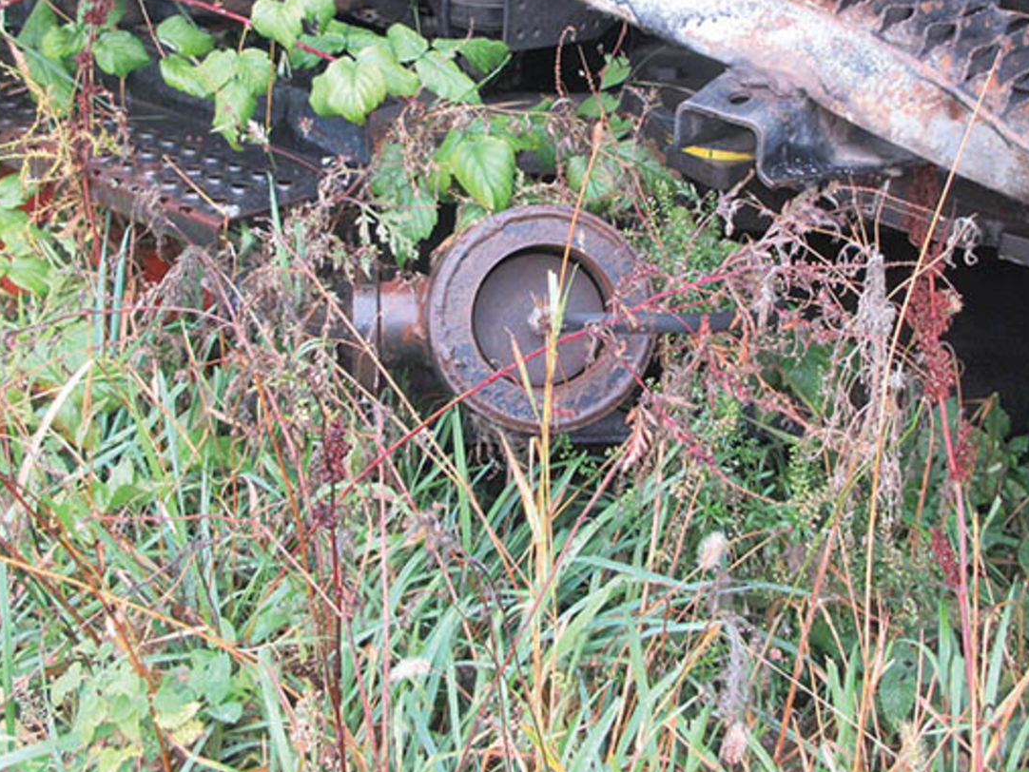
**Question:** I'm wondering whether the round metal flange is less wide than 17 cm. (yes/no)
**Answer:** No

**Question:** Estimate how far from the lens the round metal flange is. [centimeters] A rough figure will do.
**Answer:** Approximately 195 cm

